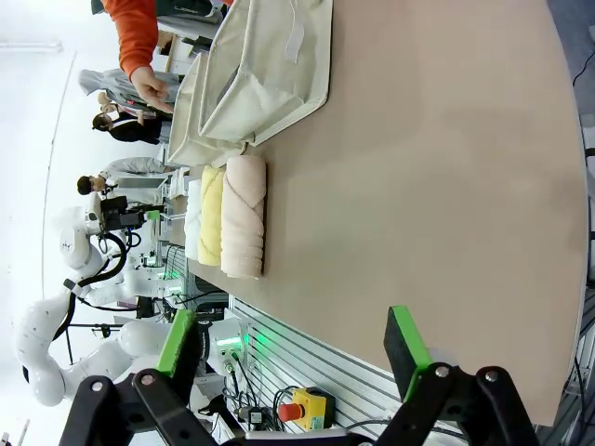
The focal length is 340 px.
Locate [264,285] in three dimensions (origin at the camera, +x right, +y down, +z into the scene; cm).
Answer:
(-5.9, 9.8, 58.3)

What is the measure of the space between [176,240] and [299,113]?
234.3cm

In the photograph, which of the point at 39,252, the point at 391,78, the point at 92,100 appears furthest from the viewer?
the point at 92,100

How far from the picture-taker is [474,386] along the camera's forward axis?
0.092 m

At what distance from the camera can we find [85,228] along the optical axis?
75.4 cm

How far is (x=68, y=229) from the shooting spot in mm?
728

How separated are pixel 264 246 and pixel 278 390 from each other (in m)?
0.469

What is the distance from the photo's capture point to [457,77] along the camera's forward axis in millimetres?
257

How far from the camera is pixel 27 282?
3763mm

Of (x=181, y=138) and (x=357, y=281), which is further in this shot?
(x=181, y=138)

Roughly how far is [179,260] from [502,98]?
243.7cm

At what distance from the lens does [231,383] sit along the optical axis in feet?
3.477

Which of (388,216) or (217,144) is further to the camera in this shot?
(217,144)

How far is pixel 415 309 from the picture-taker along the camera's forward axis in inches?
11.57

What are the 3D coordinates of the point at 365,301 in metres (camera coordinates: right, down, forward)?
(0.073, 0.078, 0.354)

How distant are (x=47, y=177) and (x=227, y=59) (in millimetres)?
4929

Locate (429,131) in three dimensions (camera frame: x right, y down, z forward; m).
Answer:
(0.122, -0.091, 0.289)

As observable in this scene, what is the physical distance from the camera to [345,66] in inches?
16.02

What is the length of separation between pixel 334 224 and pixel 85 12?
5370 millimetres

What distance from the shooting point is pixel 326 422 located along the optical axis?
24.14 inches

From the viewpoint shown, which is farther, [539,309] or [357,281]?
[357,281]

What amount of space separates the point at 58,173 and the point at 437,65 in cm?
538.8

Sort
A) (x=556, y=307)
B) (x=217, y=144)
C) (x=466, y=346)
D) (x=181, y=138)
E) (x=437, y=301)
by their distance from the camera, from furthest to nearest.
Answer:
(x=181, y=138) → (x=217, y=144) → (x=437, y=301) → (x=466, y=346) → (x=556, y=307)
